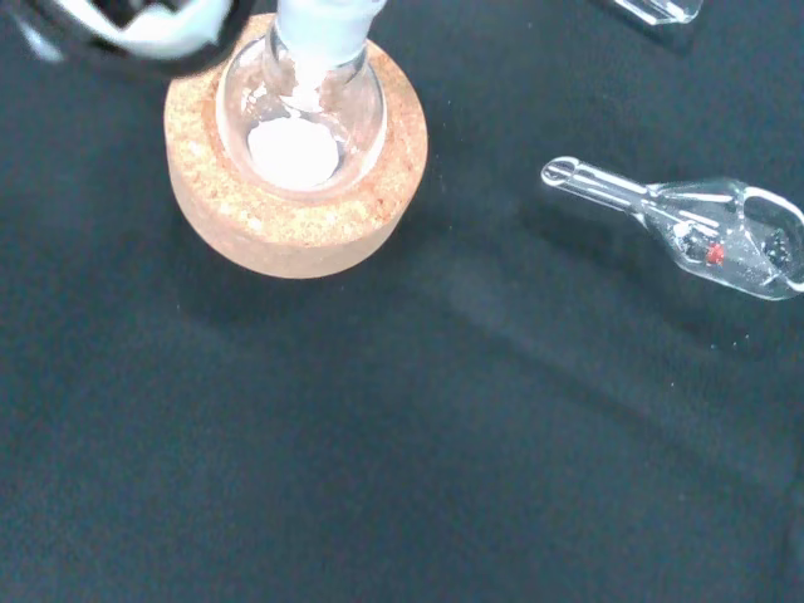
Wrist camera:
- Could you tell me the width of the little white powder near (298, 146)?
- 2.5cm.
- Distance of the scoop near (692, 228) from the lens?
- 27.1cm.
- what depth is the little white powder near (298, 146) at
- 22.4cm.
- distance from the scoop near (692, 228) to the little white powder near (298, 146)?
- 14.1cm.
